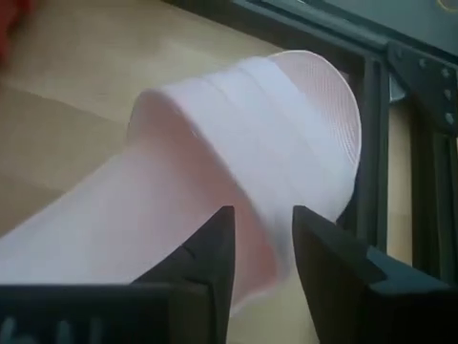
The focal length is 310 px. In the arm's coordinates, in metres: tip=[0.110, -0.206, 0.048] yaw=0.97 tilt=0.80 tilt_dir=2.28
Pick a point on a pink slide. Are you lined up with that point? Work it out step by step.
Pink slide: pixel (244, 133)
Spot straight below the gripper: (252, 227)
Gap right in the picture ~ -0.004 m
Gap up in the picture ~ 0.037 m
Picture right, in the arm's axes = (cos(yaw), sin(yaw)) = (cos(0.97), sin(0.97)) = (0.565, 0.825)
Picture up, in the arm's axes = (-sin(yaw), cos(yaw)) = (-0.825, 0.565)
Move = gap right * picture right + gap up * picture up = -0.004 * (0.565, 0.825) + 0.037 * (-0.825, 0.565) = (-0.033, 0.018) m
Goal = tip + move = (0.110, -0.206) + (-0.033, 0.018) = (0.077, -0.188) m
Length of the move = sqrt((-0.033)**2 + 0.018**2) = 0.038 m
Lined up (within 0.02 m)? 0.038 >= 0.02, so no
